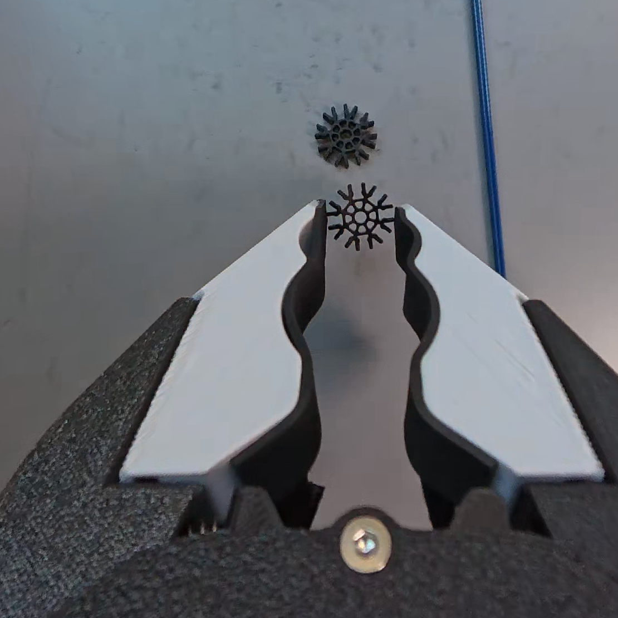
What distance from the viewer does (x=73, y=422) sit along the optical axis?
0.078 meters

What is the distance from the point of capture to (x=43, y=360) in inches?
7.10

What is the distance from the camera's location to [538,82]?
0.153 metres

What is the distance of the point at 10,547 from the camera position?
64mm

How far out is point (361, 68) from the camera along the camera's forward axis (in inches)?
6.24

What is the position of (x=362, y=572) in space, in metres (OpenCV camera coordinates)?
(0.007, 0.029, 0.054)

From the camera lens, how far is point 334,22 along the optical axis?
158 mm

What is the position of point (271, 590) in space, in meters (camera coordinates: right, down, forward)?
(-0.003, 0.029, 0.053)

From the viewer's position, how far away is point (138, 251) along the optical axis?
173 mm

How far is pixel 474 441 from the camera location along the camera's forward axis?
6.7 cm

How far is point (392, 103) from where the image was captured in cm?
15.9

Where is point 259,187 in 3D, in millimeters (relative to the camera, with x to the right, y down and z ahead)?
(-17, -46, 167)
